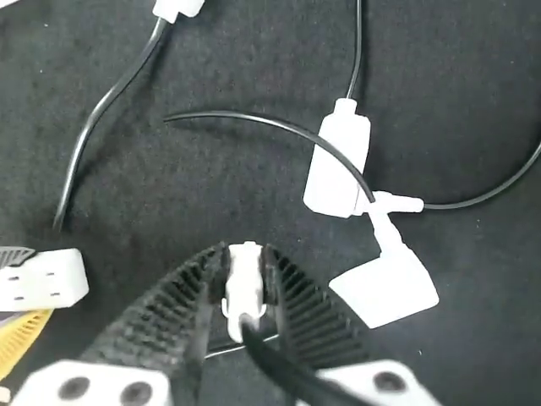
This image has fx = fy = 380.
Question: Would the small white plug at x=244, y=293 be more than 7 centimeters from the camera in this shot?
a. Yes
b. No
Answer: a.

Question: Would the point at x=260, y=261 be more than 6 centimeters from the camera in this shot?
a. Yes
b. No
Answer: a.

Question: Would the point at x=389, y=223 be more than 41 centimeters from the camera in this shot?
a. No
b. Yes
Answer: a.

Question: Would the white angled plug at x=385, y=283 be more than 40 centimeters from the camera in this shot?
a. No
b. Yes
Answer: a.

